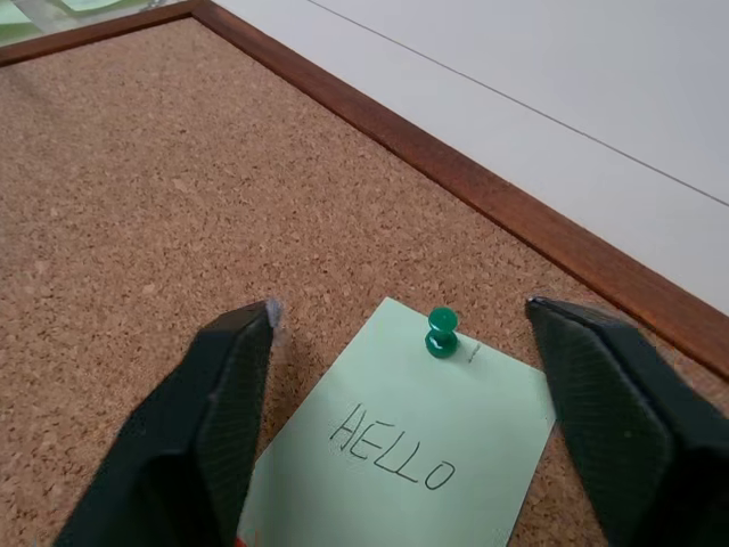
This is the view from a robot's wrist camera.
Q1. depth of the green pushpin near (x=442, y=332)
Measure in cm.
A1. 10.4

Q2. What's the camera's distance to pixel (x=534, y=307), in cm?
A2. 11.1

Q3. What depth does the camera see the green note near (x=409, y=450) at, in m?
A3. 0.097

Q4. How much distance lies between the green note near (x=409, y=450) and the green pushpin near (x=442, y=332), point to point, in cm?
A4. 2.7

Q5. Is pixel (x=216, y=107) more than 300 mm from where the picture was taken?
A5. nope

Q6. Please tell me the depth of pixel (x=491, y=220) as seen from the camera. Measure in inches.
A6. 5.7

